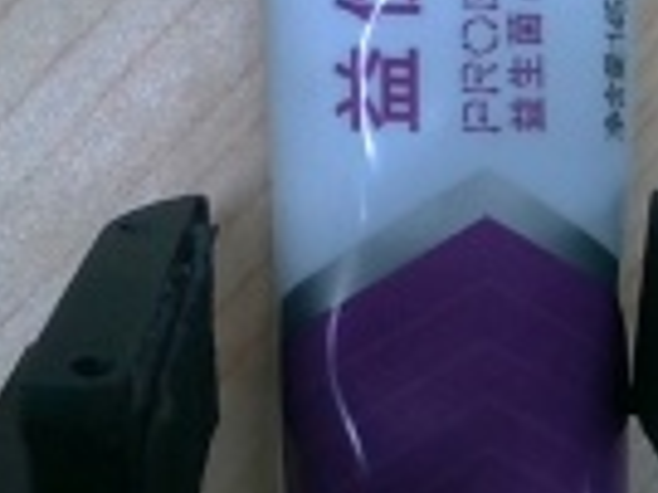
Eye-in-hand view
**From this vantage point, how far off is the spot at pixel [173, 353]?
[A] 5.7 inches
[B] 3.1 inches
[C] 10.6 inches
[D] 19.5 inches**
B

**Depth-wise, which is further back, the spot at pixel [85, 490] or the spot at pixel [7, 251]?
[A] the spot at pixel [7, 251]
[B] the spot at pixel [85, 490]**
A

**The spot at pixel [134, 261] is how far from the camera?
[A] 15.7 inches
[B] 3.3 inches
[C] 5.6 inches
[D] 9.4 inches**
B

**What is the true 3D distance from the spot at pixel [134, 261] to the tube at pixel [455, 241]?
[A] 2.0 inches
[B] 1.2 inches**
B

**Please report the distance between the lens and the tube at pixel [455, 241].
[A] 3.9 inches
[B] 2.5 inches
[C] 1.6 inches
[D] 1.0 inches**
A

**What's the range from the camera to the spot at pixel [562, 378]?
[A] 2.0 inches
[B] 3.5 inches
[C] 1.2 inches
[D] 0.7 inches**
B

